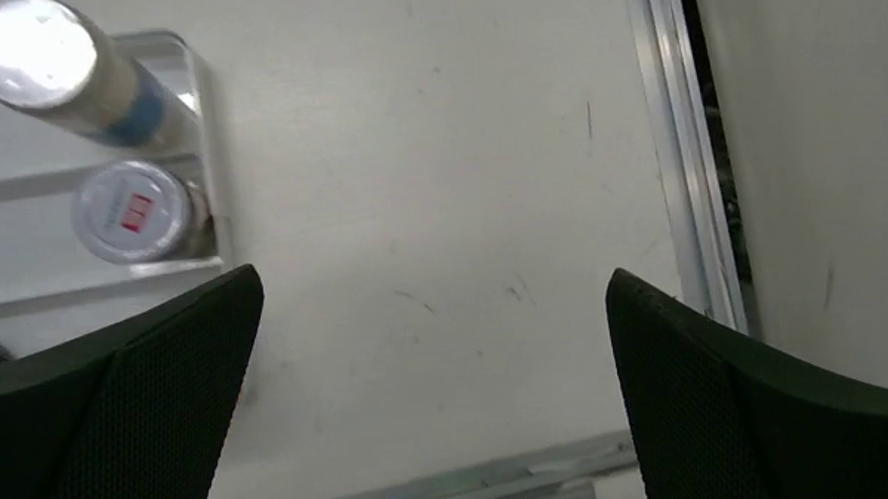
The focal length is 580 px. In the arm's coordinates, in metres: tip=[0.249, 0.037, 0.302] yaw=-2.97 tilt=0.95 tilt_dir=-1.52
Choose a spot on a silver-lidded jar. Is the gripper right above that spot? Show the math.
Silver-lidded jar: at (52, 67)
Where the gripper would land: (383, 260)
Offset right in the image ≈ -0.161 m
Offset up in the image ≈ 0.092 m
Image right, in the arm's axes = (cos(yaw), sin(yaw)) = (cos(-2.97), sin(-2.97)) = (-0.985, -0.171)
Image up, in the arm's axes = (-sin(yaw), cos(yaw)) = (0.171, -0.985)
Move = offset right · image right + offset up · image up = -0.161 · (-0.985, -0.171) + 0.092 · (0.171, -0.985) = (0.174, -0.063) m
Goal = tip + move = (0.249, 0.037) + (0.174, -0.063) = (0.423, -0.026) m
Length of the move = √(0.174² + (-0.063)²) = 0.185 m
Lined up (within 0.02 m)? 0.185 ≥ 0.02, so no
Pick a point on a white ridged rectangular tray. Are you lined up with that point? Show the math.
White ridged rectangular tray: at (39, 271)
Where the gripper would land: (383, 260)
Offset right in the image ≈ -0.240 m
Offset up in the image ≈ -0.008 m
Image right, in the arm's axes = (cos(yaw), sin(yaw)) = (cos(-2.97), sin(-2.97)) = (-0.985, -0.171)
Image up, in the arm's axes = (-sin(yaw), cos(yaw)) = (0.171, -0.985)
Move = offset right · image right + offset up · image up = -0.240 · (-0.985, -0.171) + (-0.008) · (0.171, -0.985) = (0.235, 0.049) m
Goal = tip + move = (0.249, 0.037) + (0.235, 0.049) = (0.484, 0.086) m
Length of the move = √(0.235² + 0.049²) = 0.240 m
Lined up (within 0.02 m)? 0.240 ≥ 0.02, so no
